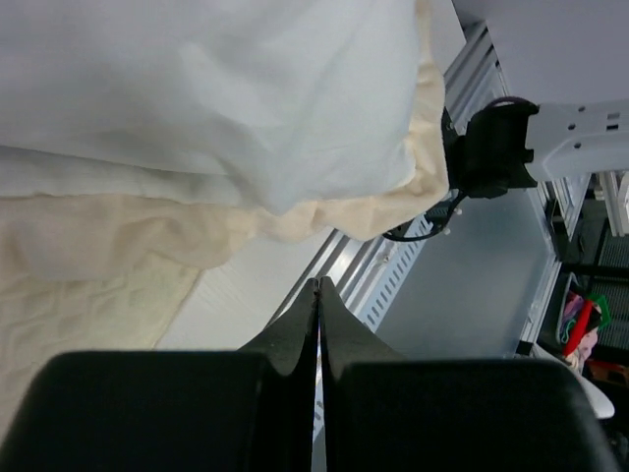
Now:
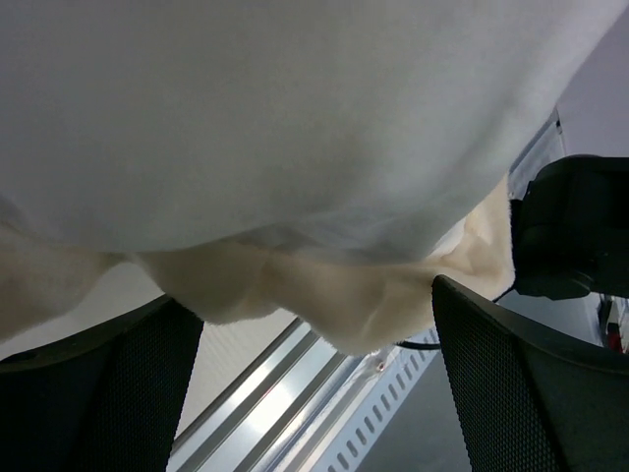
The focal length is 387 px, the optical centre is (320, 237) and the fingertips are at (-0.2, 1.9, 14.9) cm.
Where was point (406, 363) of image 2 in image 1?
[402, 256]
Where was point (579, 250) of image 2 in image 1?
[497, 166]
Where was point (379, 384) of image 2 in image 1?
[387, 271]
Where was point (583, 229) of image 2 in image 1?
[498, 154]
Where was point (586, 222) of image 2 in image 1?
[500, 149]
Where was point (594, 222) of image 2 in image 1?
[504, 149]
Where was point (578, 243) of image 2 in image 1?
[496, 162]
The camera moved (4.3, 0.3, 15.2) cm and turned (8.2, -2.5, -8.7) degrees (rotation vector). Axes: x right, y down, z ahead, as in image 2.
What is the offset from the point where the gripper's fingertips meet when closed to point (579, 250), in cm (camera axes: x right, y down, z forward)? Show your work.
In image 1: (497, 166)
Lens distortion: small
Corrected for the turn = (497, 166) rotated by (-8.2, 2.5, 8.7) degrees = (520, 250)
Disparity in x = 520 - 579 = -59 px
Pixels from centre = 520 - 320 = 200 px
Depth = (focal length × move right - pixels from centre × move ahead) / disparity = (387 × 4.3 - 200 × 15.2) / (-59) = (1664.1 - 3040) / (-59) = -1375.9 / (-59) = 23.3 cm
Right of the camera ≈ 15.8 cm
Down from the camera ≈ 0.8 cm
From the fingertips = (right, down, depth) - fingertips = (15.8, 0.8, 23.3) - (-0.2, 1.9, 14.9) = (16.0, -1.1, 8.4) cm
Between the fingers? no
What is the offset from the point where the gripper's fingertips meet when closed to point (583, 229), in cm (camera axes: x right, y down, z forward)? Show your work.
In image 1: (498, 154)
Lens distortion: small
Corrected for the turn = (498, 154) rotated by (-8.2, 2.5, 8.7) degrees = (522, 238)
Disparity in x = 522 - 583 = -61 px
Pixels from centre = 522 - 320 = 202 px
Depth = (focal length × move right - pixels from centre × move ahead) / disparity = (387 × 4.3 - 202 × 15.2) / (-61) = (1664.1 - 3070.4) / (-61) = -1406.3 / (-61) = 23.1 cm
Right of the camera ≈ 15.9 cm
Down from the camera ≈ -0.5 cm
From the fingertips = (right, down, depth) - fingertips = (15.9, -0.5, 23.1) - (-0.2, 1.9, 14.9) = (16.1, -2.4, 8.2) cm
Between the fingers? no
